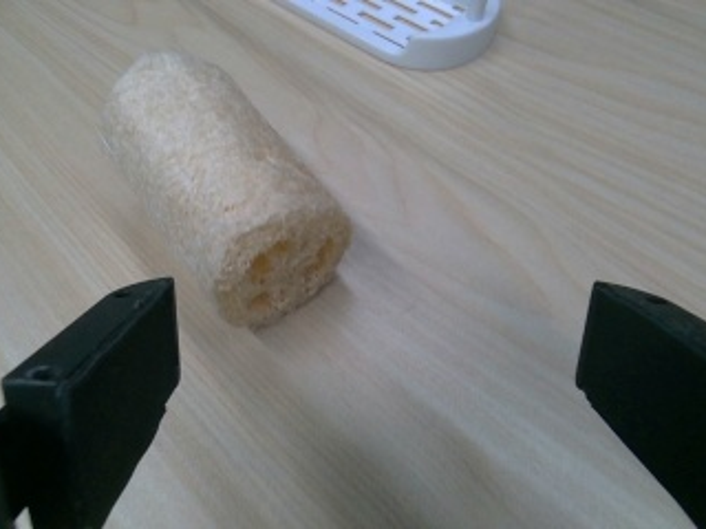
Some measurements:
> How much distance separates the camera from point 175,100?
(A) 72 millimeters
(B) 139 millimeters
B
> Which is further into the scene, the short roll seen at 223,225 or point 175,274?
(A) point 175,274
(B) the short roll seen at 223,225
A
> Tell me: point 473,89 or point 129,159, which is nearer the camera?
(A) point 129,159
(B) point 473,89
A
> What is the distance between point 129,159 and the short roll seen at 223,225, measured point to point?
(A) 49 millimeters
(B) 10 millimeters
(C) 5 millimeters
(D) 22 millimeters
A
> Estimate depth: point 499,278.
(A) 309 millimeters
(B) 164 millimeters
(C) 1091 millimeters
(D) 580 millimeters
B
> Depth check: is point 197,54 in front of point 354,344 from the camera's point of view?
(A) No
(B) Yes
A
